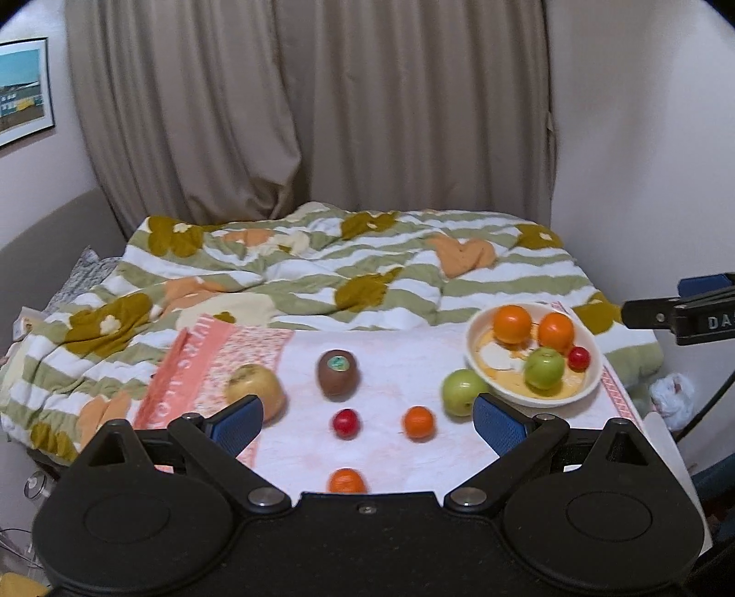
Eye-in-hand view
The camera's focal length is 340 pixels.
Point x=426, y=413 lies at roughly 14.1 inches from the camera.
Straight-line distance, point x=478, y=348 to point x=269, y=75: 49.8 inches.
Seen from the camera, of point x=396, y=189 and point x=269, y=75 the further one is point x=396, y=189.
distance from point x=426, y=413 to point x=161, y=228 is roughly 46.1 inches
